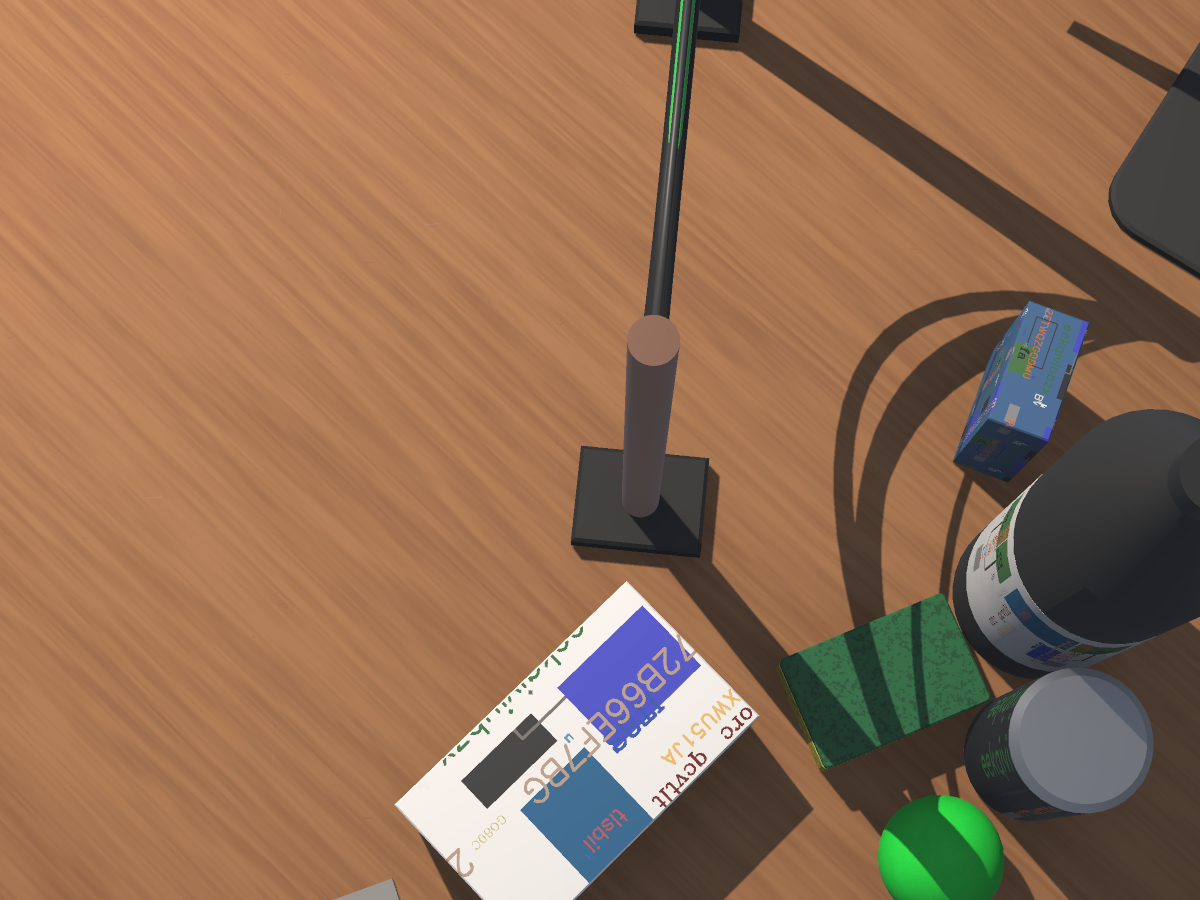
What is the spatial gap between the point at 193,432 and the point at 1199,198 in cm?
56.0

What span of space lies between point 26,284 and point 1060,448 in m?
0.567

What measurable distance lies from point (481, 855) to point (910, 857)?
0.207m

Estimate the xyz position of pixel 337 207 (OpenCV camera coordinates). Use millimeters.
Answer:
(-145, -134, 1057)

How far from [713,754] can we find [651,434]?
19.3 cm

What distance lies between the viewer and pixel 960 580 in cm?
98.7

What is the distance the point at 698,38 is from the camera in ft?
3.524

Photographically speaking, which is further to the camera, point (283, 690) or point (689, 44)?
point (283, 690)

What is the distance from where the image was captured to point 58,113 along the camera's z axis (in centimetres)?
106.9

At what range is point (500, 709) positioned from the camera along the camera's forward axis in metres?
0.933

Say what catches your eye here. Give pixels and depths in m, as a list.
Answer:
- sponge [882,682]: 0.968 m
- can [1059,746]: 0.870 m

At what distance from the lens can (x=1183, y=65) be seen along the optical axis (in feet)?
3.519

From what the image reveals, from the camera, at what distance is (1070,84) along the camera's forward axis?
3.512 ft

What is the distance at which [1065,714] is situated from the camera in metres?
0.873

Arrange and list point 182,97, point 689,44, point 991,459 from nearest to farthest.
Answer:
point 689,44
point 991,459
point 182,97

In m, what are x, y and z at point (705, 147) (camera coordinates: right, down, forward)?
(0.059, -0.168, 1.063)

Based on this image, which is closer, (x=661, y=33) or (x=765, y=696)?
(x=765, y=696)

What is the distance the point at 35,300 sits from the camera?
1.046 meters
